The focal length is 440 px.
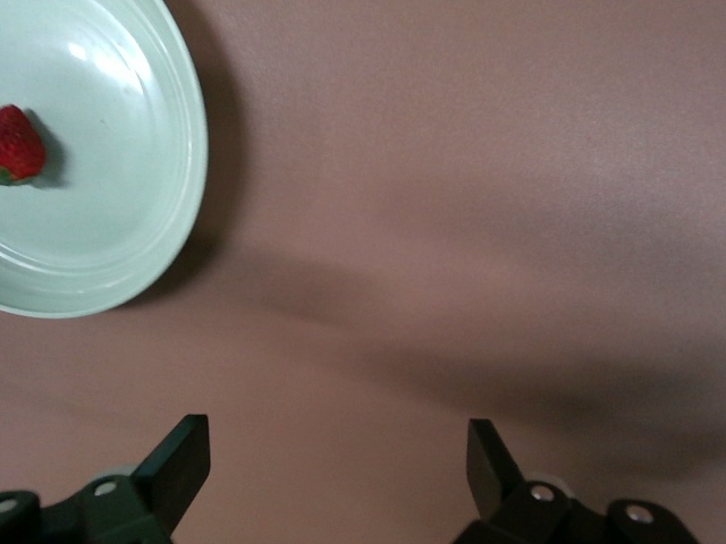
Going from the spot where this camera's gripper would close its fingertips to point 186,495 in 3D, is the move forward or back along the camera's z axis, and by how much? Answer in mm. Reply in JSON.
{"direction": "back", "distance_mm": 32}

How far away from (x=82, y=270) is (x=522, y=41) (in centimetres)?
26.0

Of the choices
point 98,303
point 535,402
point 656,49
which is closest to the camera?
point 656,49

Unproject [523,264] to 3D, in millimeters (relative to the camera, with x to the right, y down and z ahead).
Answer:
(84, -7, 235)

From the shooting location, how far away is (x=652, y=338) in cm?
24.3

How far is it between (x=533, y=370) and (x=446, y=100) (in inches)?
6.18

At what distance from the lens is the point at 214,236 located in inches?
9.57

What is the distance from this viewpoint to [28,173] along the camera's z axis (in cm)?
22.0

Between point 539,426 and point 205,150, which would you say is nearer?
point 205,150

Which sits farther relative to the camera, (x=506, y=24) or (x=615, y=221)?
(x=615, y=221)

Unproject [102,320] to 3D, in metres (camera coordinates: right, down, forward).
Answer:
(-0.161, 0.026, 0.266)

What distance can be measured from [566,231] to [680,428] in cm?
14.4

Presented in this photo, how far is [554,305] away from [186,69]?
0.218 m

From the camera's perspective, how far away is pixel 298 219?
0.237 metres

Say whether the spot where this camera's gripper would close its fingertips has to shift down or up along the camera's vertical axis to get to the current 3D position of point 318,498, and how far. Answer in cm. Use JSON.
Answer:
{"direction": "down", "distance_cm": 8.7}

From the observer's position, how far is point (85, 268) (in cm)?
24.6

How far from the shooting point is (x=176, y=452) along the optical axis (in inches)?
4.92

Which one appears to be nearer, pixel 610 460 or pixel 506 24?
pixel 506 24

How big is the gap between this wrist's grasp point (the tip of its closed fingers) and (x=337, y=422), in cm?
11.5

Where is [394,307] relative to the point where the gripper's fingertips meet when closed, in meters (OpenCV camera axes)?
(0.026, -0.045, 0.085)

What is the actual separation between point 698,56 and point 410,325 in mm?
188

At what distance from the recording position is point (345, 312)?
0.252 metres

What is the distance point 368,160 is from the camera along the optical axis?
8.86 inches

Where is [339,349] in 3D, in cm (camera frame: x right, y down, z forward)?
(-1.6, 4.3, 26.0)

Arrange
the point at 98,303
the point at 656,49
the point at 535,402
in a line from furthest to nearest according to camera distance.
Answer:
1. the point at 535,402
2. the point at 98,303
3. the point at 656,49

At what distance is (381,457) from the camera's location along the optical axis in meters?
0.281

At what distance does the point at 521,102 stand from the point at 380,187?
0.260ft
